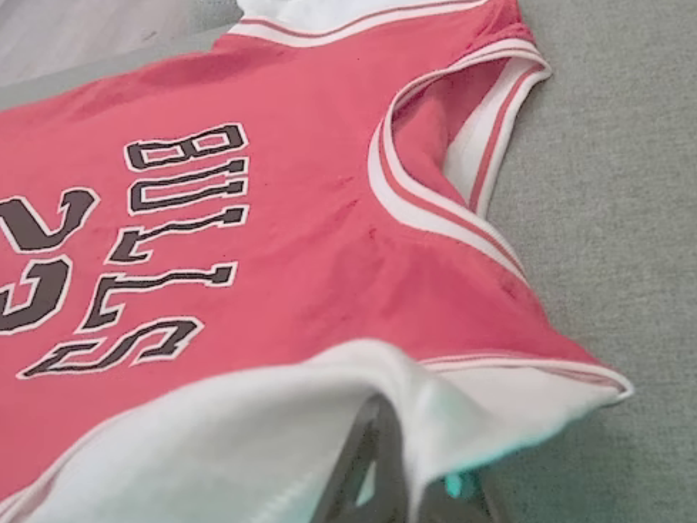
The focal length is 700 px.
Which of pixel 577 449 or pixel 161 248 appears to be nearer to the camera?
pixel 577 449

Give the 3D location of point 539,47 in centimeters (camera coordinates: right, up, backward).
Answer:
(8.8, 9.7, -33.1)

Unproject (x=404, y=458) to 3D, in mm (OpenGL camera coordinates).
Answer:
(7, -25, -87)

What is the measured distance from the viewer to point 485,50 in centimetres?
31.3

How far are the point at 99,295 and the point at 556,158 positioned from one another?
0.618 feet

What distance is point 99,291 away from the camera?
0.294 meters

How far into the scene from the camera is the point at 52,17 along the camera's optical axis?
1800 mm

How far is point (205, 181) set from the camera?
0.326 m

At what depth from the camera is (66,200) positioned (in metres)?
0.349

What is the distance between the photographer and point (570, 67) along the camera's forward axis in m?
0.310

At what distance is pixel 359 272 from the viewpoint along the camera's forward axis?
9.36 inches

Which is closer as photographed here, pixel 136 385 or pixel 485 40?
pixel 136 385

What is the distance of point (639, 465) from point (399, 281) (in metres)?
0.090

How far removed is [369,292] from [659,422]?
9.7cm

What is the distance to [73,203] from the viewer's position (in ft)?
1.134

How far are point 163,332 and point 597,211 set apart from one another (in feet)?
0.534

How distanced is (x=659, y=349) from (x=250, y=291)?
5.69 inches

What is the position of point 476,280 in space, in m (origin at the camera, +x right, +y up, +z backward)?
(0.037, -0.005, -0.201)

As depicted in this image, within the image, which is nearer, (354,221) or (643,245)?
(643,245)

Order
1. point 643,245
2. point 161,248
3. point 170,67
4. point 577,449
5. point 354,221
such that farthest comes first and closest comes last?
point 170,67, point 161,248, point 354,221, point 643,245, point 577,449

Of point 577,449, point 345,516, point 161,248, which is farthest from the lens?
point 161,248

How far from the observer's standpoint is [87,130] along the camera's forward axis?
396 millimetres

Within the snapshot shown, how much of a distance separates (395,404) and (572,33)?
28.3 centimetres
